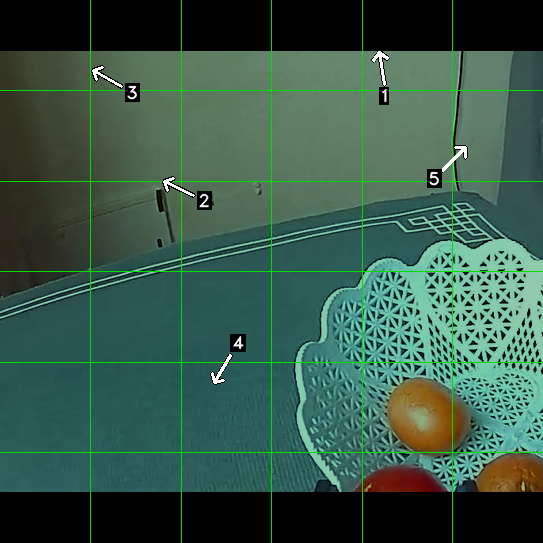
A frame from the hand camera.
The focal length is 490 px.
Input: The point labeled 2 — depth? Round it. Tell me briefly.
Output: Close to 4 feet.
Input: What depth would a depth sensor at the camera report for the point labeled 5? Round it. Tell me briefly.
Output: Looks like 5 feet.
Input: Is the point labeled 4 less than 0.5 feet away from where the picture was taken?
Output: No
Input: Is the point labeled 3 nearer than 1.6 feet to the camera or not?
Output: No
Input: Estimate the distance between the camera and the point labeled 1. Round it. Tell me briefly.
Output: Its depth is about 4 feet.
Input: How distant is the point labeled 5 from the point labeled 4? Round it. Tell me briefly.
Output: Roughly 5 feet.
